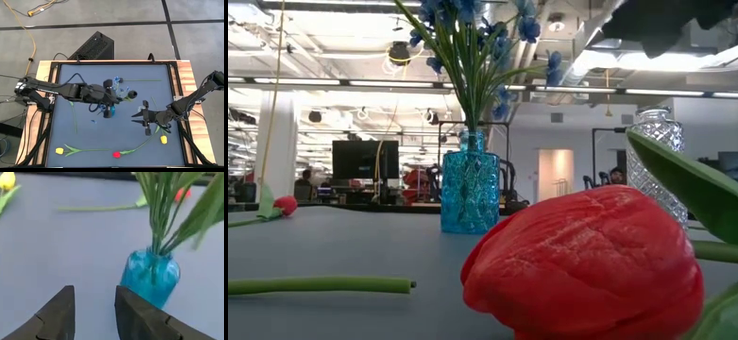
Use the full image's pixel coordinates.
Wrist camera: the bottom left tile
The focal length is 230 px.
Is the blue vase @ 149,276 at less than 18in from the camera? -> Yes.
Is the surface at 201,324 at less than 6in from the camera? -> No.
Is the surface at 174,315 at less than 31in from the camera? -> Yes.
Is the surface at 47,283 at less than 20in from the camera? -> Yes.
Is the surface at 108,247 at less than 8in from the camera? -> No.
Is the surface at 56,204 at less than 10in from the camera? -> No.
